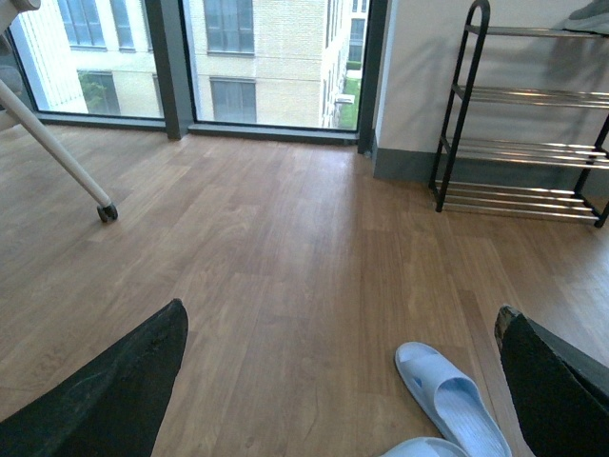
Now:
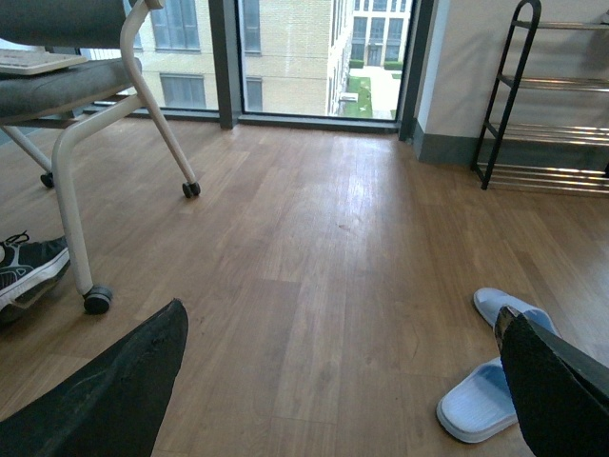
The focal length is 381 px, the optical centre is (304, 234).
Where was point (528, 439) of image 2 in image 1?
on the gripper
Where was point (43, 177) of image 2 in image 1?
hidden
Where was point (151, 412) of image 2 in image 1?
on the gripper
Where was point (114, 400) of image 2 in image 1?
on the gripper
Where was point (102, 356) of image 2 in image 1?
on the gripper
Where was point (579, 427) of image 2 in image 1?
on the gripper
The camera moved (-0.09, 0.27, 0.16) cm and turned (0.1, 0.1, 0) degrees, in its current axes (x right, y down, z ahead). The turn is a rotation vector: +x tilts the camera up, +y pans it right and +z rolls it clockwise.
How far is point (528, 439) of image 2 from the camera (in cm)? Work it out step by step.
Match in image 1: it moves with the camera, so can't triangulate
Estimated depth ≈ 8.5 cm
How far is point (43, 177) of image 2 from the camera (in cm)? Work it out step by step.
Match in image 1: hidden, so can't triangulate
Estimated depth ≈ 122.6 cm
